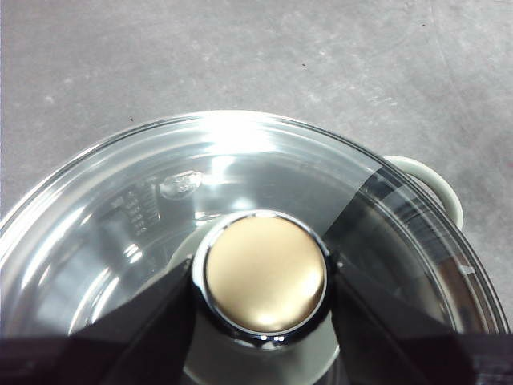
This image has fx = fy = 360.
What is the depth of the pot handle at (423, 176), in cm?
21.8
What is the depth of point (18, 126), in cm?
36.1
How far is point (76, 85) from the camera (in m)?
0.398
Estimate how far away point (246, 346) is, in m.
0.106
